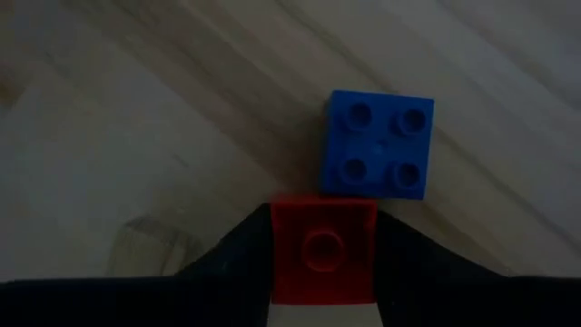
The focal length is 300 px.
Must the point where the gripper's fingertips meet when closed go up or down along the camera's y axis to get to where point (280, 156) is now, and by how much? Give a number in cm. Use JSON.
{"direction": "up", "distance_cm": 2.2}

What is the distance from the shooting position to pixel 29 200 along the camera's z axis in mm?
109

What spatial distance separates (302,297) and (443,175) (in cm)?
6.7

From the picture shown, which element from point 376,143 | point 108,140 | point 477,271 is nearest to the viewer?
point 477,271

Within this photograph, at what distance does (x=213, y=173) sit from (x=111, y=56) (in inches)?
2.20

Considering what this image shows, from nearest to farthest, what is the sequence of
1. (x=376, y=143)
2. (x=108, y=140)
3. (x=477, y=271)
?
1. (x=477, y=271)
2. (x=376, y=143)
3. (x=108, y=140)

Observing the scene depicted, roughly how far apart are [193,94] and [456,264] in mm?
96

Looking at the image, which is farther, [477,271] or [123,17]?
[123,17]

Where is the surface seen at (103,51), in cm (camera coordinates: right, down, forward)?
(-6.8, -4.1, 10.6)

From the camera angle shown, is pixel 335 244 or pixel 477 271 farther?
pixel 335 244

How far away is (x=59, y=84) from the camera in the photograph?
0.106 m

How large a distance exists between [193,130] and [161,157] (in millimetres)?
16

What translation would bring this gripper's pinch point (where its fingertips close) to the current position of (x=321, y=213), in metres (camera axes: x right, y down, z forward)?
(-0.002, -0.004, -0.021)

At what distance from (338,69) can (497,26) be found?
6.0 cm

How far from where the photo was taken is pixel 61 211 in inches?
4.28

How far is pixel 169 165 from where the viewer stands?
10.8 cm

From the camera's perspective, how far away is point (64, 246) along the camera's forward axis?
110 mm

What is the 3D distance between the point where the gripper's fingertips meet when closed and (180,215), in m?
0.052

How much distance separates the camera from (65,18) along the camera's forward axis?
0.105 m

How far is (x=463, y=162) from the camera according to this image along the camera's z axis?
0.109 m

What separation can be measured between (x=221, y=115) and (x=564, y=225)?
13.4cm

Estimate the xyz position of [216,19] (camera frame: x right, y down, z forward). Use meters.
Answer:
(-0.027, -0.052, 0.105)

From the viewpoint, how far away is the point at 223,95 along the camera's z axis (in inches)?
4.20

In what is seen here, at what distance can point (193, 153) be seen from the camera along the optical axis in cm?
10.8

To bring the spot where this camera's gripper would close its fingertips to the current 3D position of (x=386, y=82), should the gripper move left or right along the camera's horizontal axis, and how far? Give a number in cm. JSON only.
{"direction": "right", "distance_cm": 2.3}

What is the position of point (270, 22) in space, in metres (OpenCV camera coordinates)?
(-0.008, -0.051, 0.105)
